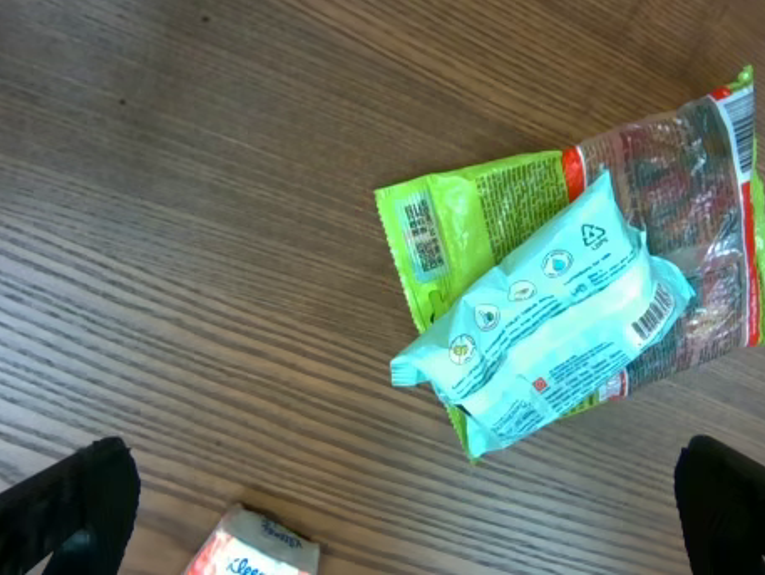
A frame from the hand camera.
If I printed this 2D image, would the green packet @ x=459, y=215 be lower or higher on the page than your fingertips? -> Higher.
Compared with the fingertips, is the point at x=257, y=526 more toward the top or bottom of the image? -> Bottom.
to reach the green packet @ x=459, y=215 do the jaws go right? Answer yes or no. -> Yes.
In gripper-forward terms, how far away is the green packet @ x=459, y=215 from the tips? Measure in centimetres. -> 15.1
